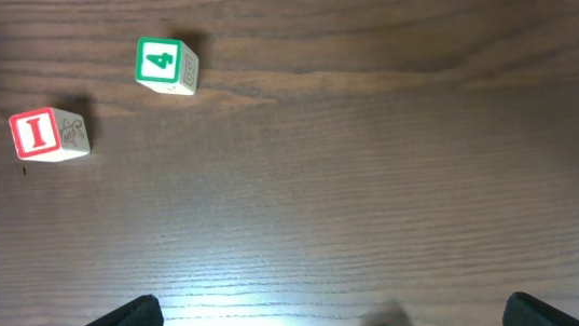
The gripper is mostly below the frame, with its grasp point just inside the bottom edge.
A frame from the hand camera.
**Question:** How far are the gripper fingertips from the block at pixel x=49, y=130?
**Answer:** 24.3 cm

